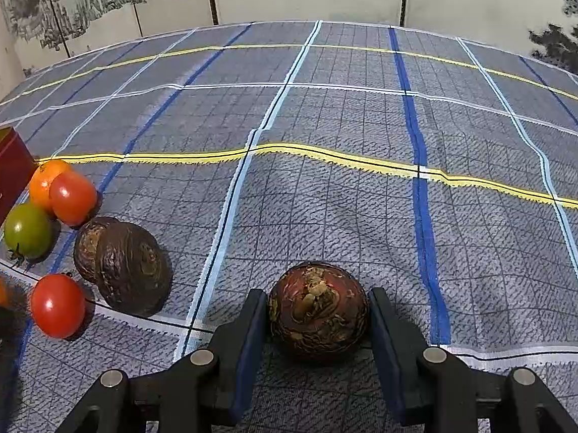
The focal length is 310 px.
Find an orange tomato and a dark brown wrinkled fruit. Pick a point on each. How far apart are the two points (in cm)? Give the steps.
Orange tomato: at (52, 168), depth ≈ 15.2 cm
Dark brown wrinkled fruit: at (318, 304), depth ≈ 10.3 cm
Gap across the image ≈ 19.0 cm
Depth gap = 15.2 − 10.3 = 4.9 cm
Distance = √(gap across the image² + depth gap²) = √(19.0² + 4.9²) = 19.6 cm
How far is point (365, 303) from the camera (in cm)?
11.0
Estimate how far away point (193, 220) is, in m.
0.16
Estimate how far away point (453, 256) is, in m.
0.14
